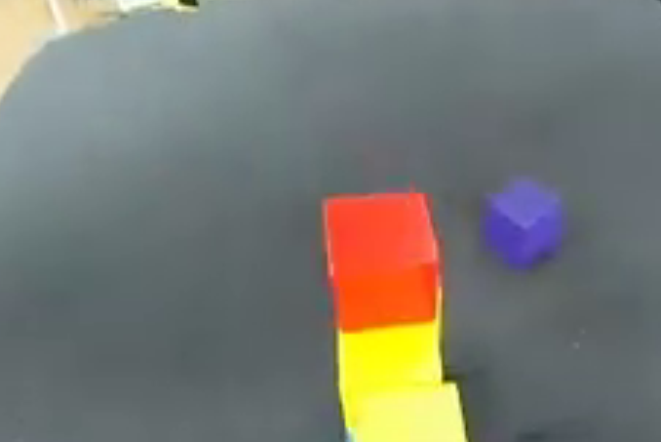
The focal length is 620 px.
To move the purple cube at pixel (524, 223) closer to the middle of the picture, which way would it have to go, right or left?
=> left
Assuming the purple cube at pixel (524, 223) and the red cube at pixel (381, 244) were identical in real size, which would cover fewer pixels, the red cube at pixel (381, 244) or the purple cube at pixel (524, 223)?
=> the purple cube
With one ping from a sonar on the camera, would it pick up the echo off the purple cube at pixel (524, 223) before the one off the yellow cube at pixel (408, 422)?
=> no
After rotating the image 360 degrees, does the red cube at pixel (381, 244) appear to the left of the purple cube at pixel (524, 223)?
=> yes
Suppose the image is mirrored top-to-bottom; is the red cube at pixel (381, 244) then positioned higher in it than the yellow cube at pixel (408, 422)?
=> no
